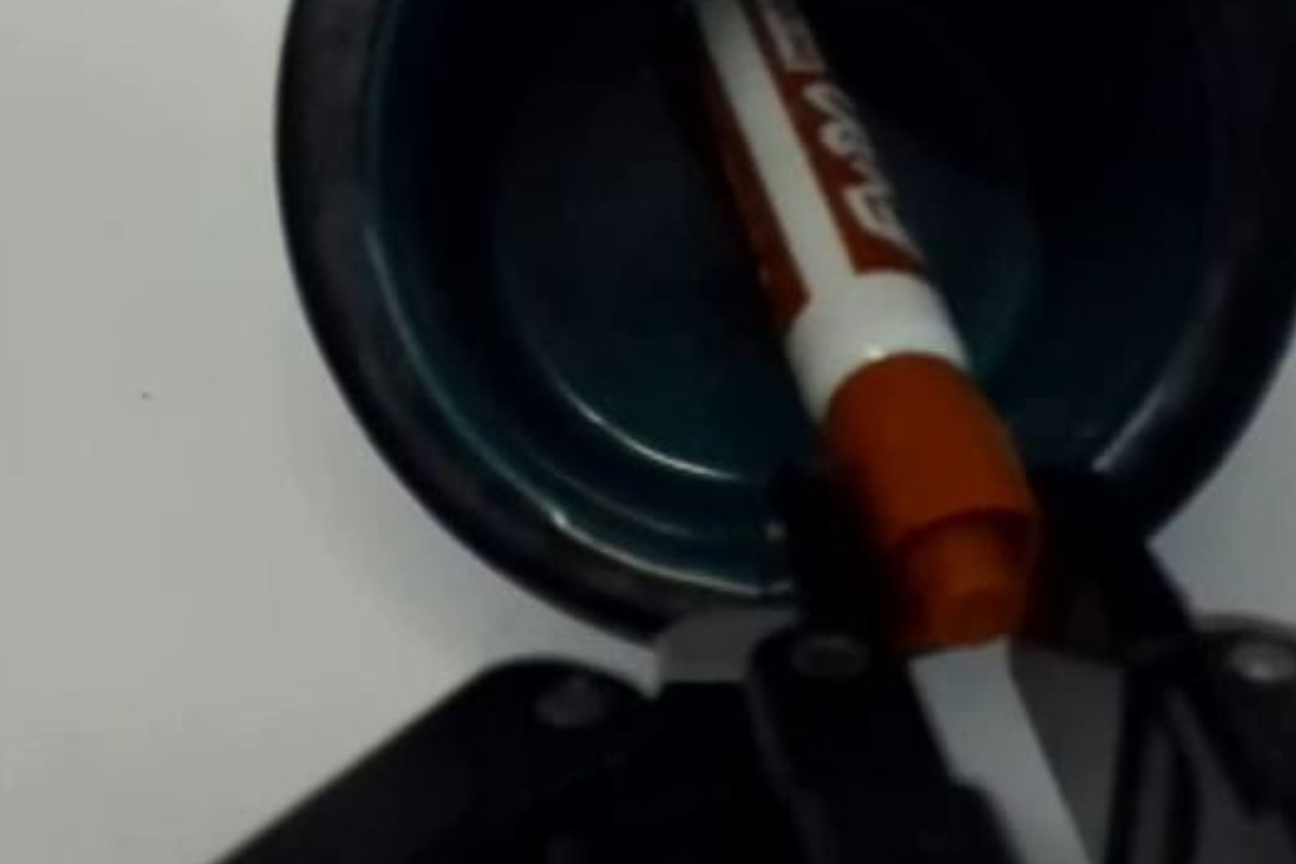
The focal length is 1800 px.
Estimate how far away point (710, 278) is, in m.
0.240
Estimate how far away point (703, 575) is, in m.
0.180
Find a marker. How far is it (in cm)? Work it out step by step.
Location: (857, 258)
Edges: (780, 342), (933, 282)
Apparent size = sqrt((933 - 780)^2 + (342 - 282)^2) = 164 px
Actual size: about 1.7 cm
Depth = focal length * actual size / apparent size = 1800 * 1.7 / 164 = 18.7 cm
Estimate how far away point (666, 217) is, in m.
0.239
